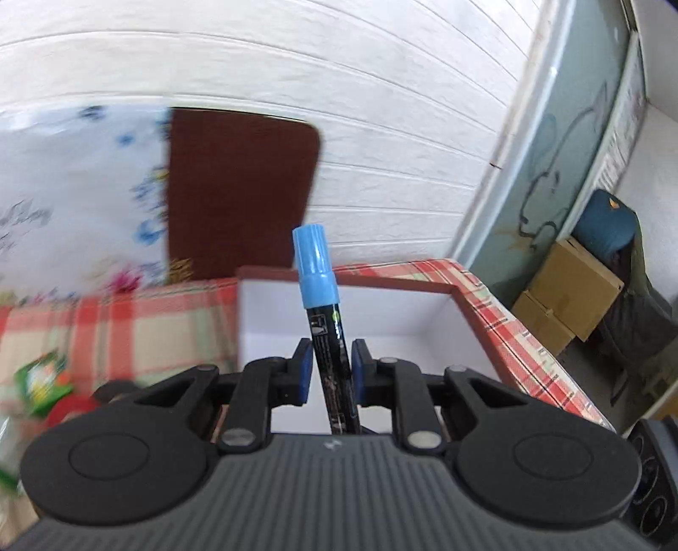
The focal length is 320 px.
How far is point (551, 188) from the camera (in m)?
0.886
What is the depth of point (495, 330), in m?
0.513
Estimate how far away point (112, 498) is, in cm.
3.5
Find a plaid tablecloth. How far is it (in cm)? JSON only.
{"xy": [127, 330], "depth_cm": 30.8}
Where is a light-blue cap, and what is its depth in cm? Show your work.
Pixel: (315, 267)
Endpoints: (307, 224), (322, 307)
Span in the image = √((322 − 307)² + (307 − 224)²) = 84 px
Real span ≈ 3.5 cm
Depth = focal length × real span ÷ span in the image = 320 × 3.5 ÷ 84 = 13.3 cm
